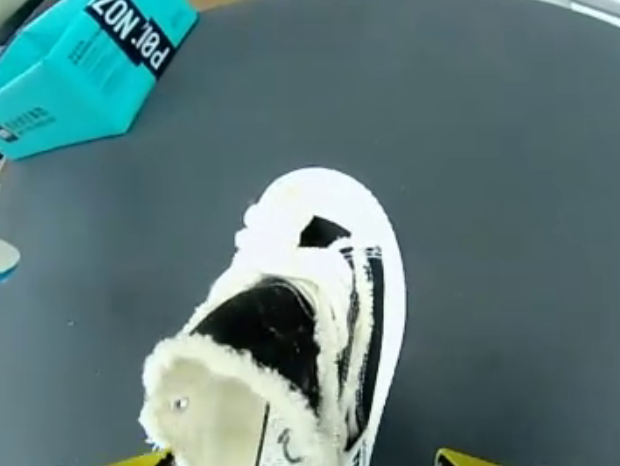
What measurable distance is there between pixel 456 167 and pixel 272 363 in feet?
0.68

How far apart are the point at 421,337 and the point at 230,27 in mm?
432

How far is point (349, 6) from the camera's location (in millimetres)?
375

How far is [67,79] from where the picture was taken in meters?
0.29

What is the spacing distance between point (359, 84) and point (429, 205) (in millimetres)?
137

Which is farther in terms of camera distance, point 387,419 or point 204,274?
point 204,274

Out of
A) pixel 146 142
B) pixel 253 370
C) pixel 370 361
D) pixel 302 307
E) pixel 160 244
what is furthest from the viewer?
pixel 146 142

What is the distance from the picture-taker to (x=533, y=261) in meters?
0.21

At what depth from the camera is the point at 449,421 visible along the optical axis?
0.19 metres

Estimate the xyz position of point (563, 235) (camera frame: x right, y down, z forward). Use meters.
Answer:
(0.173, -0.008, 0.211)

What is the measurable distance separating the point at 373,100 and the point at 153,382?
0.27 metres

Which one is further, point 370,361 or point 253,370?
point 370,361

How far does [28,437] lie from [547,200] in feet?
1.76

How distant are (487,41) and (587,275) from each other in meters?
0.24

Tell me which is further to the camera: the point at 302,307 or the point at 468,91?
the point at 468,91

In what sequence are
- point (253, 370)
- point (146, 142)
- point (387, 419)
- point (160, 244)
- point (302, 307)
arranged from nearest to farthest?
point (253, 370) → point (302, 307) → point (387, 419) → point (160, 244) → point (146, 142)

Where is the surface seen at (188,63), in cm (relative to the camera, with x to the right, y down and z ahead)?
(-14.6, -21.9, 41.1)

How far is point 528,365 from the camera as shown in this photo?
0.611ft

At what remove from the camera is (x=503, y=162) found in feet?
0.80

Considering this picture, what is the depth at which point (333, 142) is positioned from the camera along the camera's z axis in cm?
29.0

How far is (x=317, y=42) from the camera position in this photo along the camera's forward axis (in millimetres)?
354

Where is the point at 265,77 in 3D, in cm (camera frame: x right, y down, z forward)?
(-4.3, -16.0, 35.0)

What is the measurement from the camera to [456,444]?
179 millimetres
